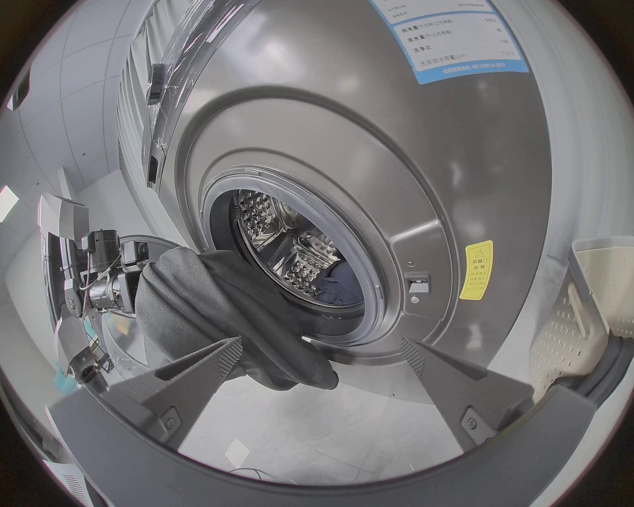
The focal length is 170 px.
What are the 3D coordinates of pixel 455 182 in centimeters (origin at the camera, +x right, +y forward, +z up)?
(8.1, 8.0, 4.2)

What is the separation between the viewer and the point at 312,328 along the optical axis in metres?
0.344

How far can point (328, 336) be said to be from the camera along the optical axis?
0.304m

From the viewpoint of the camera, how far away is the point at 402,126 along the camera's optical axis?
77mm

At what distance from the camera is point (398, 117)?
7.5cm

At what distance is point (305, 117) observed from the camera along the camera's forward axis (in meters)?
0.099

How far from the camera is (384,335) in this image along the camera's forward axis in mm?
214

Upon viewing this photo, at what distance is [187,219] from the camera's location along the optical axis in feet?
0.990

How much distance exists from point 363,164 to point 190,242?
43.8 cm

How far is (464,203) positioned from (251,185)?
177mm

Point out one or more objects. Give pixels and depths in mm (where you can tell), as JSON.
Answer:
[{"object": "washing machine", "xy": [409, 164], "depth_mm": 89}, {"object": "dark grey garment", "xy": [198, 297], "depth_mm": 165}, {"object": "laundry basket", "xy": [584, 310]}]

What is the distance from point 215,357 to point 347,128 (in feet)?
0.492

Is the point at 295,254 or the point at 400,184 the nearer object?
the point at 400,184

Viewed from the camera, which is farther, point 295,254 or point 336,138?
point 295,254

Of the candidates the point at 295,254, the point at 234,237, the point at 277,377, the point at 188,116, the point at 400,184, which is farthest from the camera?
the point at 295,254

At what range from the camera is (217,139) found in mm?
145

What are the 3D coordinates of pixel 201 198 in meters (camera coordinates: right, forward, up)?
(-0.190, 0.240, 0.089)

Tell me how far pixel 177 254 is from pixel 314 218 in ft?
0.581
